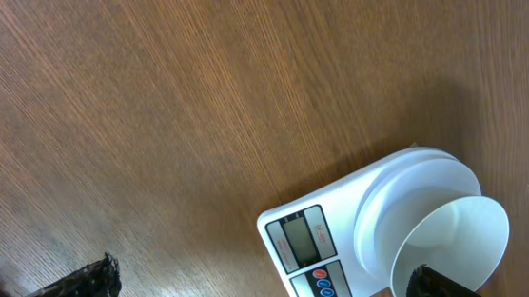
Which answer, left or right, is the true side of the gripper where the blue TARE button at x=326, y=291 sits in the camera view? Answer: right
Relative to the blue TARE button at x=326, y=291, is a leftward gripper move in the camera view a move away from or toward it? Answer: away from
